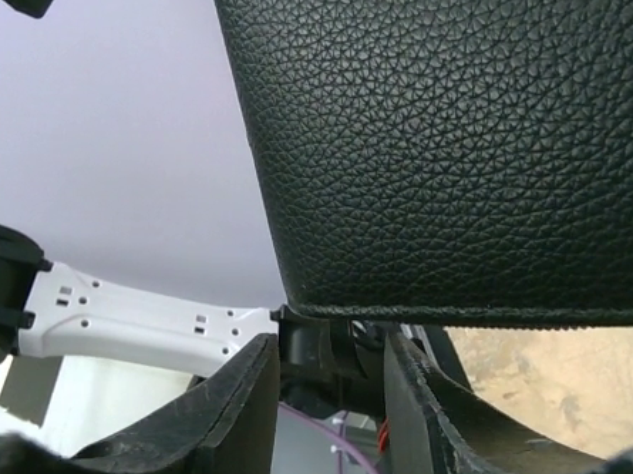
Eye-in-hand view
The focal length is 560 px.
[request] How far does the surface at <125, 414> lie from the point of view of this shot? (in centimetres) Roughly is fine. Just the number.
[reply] 124
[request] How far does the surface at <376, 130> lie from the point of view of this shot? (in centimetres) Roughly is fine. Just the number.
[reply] 11
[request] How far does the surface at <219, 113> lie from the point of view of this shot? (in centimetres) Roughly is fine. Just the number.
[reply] 68
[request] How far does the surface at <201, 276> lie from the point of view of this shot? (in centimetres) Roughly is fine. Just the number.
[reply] 81
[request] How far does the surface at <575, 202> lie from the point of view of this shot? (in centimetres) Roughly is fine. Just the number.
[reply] 9
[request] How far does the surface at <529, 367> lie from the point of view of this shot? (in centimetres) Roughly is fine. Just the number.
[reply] 41
